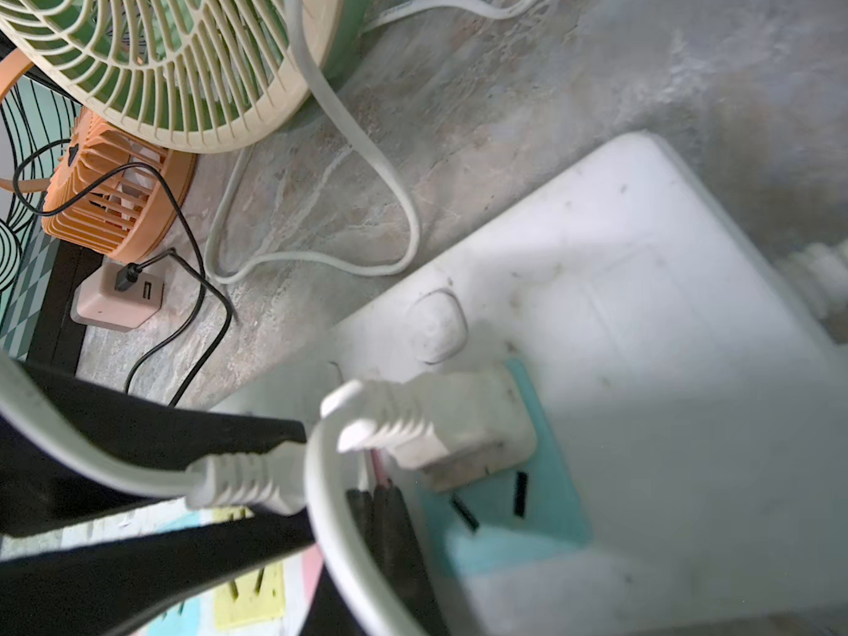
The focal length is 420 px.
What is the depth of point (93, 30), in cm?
19.5
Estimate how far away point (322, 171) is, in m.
0.23
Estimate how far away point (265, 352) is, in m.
0.21
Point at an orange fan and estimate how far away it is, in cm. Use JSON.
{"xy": [121, 218], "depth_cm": 31.6}
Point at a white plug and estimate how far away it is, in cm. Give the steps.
Location: (451, 424)
Edge pixels: (339, 442), (531, 420)
Span in pixels = sqrt((531 - 339)^2 + (442 - 420)^2) = 193 px
Real span: about 4.2 cm
Depth = focal length * real span / span in pixels = 420 * 4.2 / 193 = 9.1 cm
